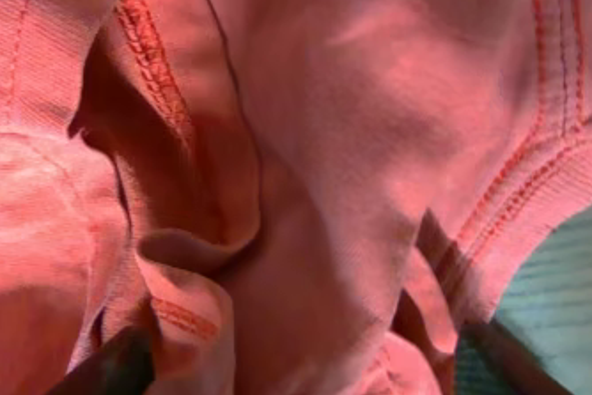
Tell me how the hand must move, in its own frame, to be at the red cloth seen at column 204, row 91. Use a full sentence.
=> The TCP reaches the red cloth seen at column 204, row 91 after a tool-frame translation of 1.9 centimetres left, 3.5 centimetres up and 4.0 centimetres forward.
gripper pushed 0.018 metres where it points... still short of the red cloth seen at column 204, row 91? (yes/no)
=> yes
